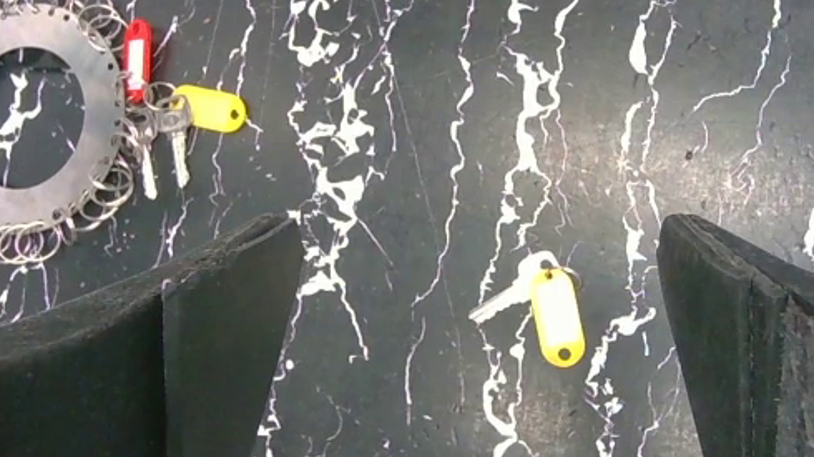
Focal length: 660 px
The side of the gripper that the yellow key seen at (x=555, y=311) is on is the right.
Horizontally, the red key seen at (x=138, y=35) is offset from the gripper to the left.
In the pointing direction, the distance still to close between the jaws and the yellow key seen at (x=555, y=311) is 6.0 cm.
